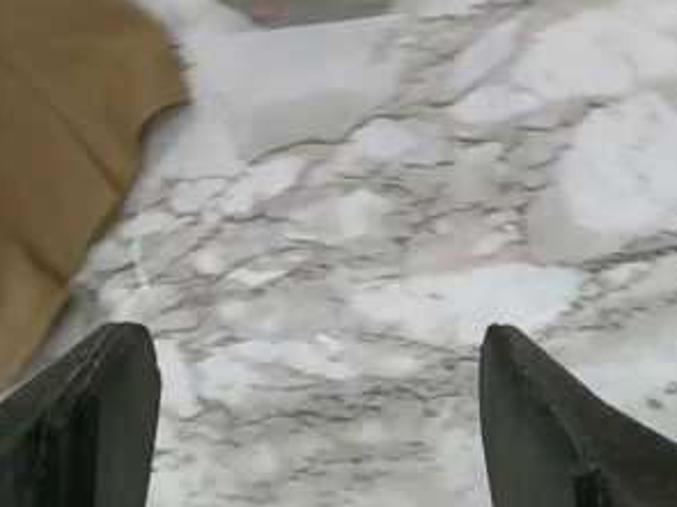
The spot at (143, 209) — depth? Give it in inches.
14.6
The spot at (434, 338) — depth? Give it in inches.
12.8
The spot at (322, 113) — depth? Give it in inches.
13.6
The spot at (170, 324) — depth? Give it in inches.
14.3
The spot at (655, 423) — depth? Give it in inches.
11.8
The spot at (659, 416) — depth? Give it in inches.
11.8
